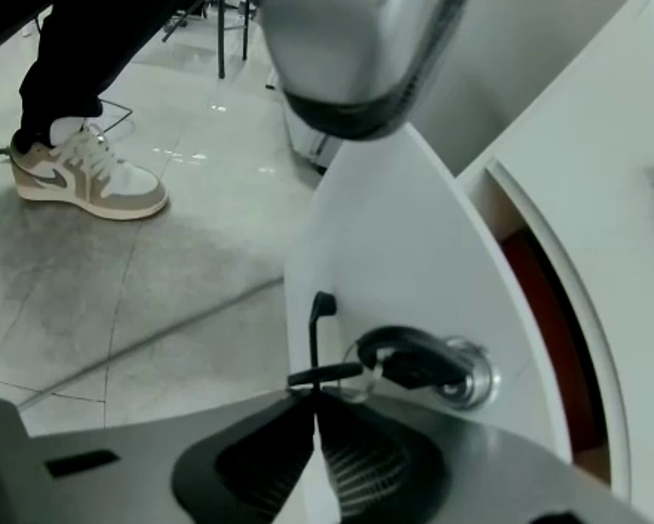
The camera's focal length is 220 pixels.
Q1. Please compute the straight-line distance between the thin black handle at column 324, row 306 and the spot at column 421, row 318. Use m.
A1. 0.056 m

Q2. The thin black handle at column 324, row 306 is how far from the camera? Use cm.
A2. 12.9 cm

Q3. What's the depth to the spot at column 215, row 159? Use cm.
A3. 40.2 cm

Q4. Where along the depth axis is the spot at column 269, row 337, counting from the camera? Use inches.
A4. 10.5 in

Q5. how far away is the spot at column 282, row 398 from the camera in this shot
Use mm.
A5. 91 mm

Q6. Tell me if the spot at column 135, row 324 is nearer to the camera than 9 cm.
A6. No

